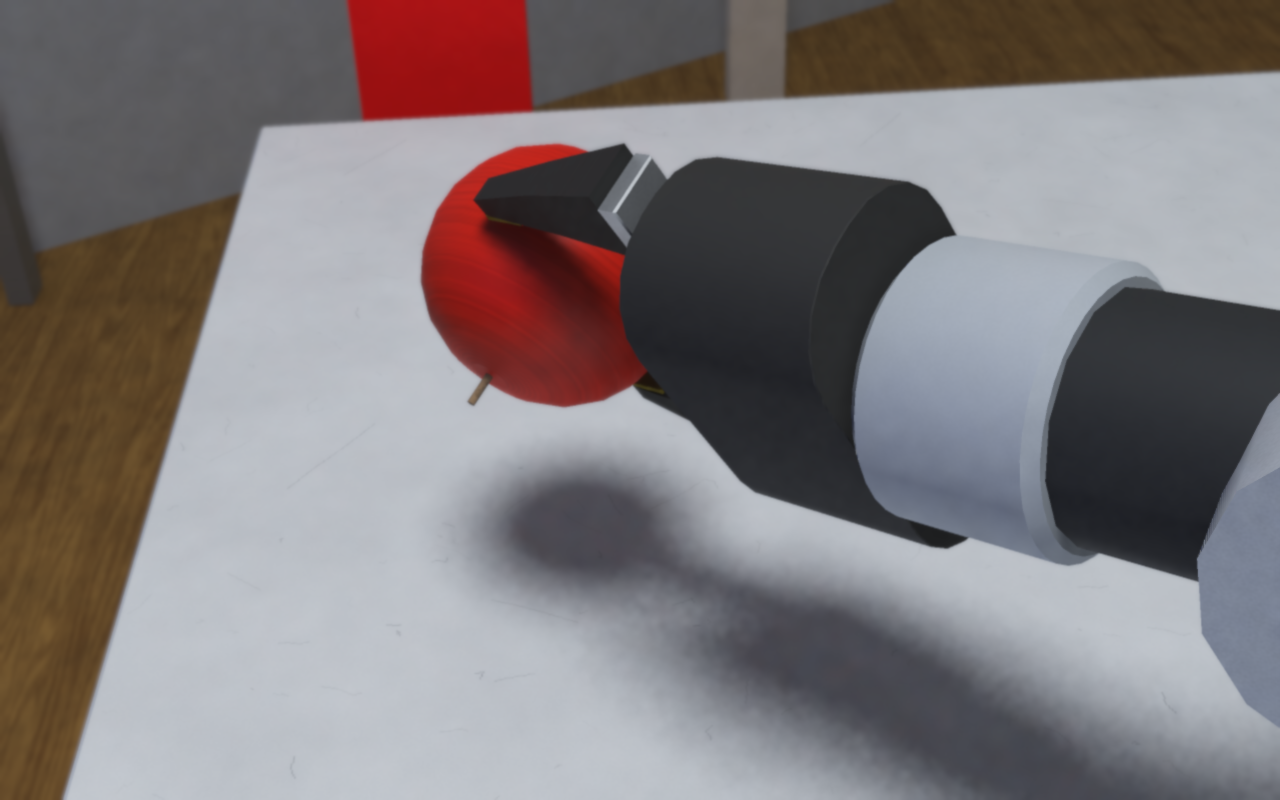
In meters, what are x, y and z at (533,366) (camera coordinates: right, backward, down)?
(-0.030, -0.447, -0.009)

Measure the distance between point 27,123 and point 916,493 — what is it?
2482 mm

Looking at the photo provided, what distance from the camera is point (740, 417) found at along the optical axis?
1.272 feet

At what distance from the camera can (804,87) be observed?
315.9 cm

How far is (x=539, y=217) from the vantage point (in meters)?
0.412

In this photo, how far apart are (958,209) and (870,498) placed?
0.420 meters

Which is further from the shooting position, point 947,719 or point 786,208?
point 947,719

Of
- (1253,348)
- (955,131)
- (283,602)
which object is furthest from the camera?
(955,131)

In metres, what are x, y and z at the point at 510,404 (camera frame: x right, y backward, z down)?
(-0.053, -0.645, 0.002)

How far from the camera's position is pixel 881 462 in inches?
14.03

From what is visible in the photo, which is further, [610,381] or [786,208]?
[610,381]

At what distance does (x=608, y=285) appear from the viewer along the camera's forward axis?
17.25 inches

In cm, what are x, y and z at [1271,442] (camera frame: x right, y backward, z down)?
(11.3, -28.3, 0.8)

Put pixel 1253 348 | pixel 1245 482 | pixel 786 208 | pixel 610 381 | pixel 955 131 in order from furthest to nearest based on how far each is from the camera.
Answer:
pixel 955 131 → pixel 610 381 → pixel 786 208 → pixel 1253 348 → pixel 1245 482

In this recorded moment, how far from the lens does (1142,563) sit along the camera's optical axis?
337mm

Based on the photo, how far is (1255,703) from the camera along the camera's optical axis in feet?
0.979

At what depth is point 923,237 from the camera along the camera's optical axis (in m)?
0.368

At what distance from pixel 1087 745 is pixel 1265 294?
11.92 inches

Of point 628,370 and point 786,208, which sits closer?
point 786,208

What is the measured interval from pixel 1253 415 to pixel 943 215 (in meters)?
0.096

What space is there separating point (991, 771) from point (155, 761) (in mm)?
255

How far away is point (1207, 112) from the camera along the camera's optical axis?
2.841ft

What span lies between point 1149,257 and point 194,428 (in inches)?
17.08
